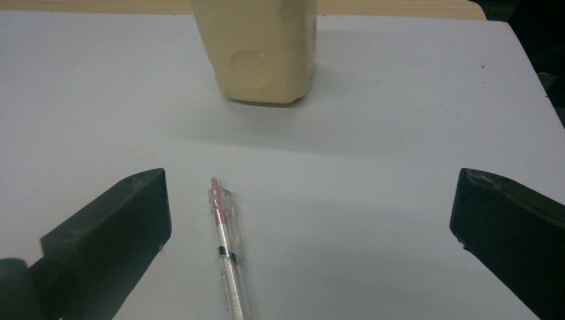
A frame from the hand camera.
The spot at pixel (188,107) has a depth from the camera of 0.275 meters.
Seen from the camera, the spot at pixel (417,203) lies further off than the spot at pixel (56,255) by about 0.139 meters.
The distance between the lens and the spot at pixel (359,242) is 0.181 meters.
